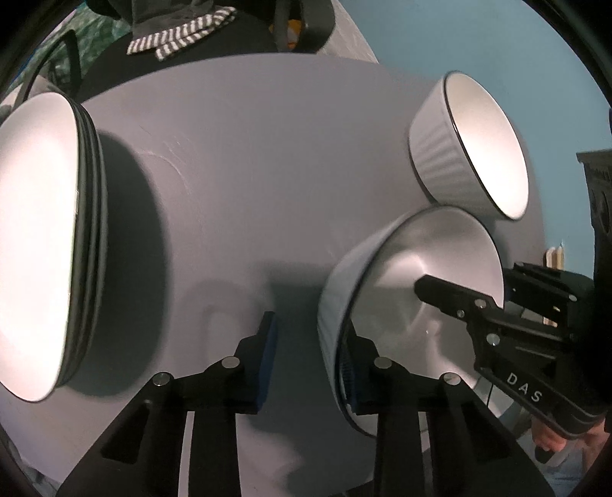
Q1. What's the depth to the grey table at <248, 152>?
A) 1.1 inches B) 2.3 inches C) 4.8 inches
A1. C

Q2. depth check: pixel <356, 357> vs pixel <312, 67>, which is farther
A) pixel <312, 67> B) pixel <356, 357>
A2. A

Q3. In this picture, how far from the camera is pixel <496, 167>?
A) 5.2 inches B) 3.7 inches C) 2.6 inches
A3. A

Q4. What's the distance to pixel <248, 421> from the camera position?
A) 2.8 inches B) 9.0 inches C) 5.0 inches D) 1.5 inches
A4. C

